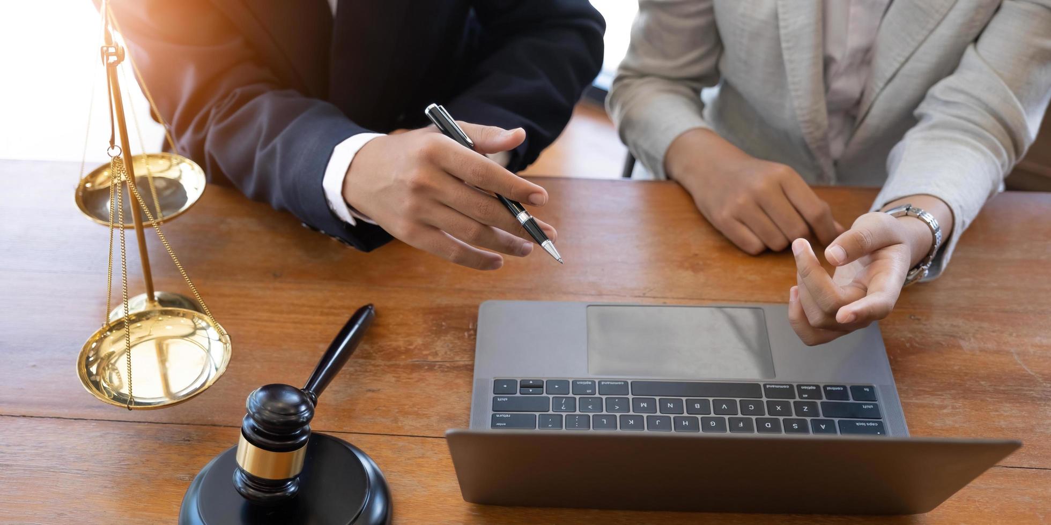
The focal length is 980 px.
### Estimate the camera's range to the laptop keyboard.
about 616 mm

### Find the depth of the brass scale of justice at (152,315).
about 617 mm

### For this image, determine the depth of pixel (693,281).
about 729 mm

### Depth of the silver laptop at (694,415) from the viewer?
about 612 mm

